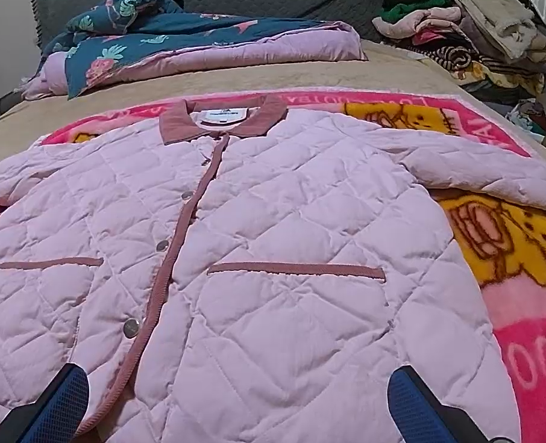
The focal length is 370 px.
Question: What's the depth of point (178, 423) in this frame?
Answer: 195 millimeters

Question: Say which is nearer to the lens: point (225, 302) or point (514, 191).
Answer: Point (225, 302)

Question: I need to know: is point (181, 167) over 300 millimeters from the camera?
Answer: Yes

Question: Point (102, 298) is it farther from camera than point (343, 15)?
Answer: No

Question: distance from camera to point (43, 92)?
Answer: 1509 millimeters

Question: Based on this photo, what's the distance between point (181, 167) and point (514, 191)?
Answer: 452 millimeters

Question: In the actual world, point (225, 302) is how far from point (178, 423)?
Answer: 100 millimeters

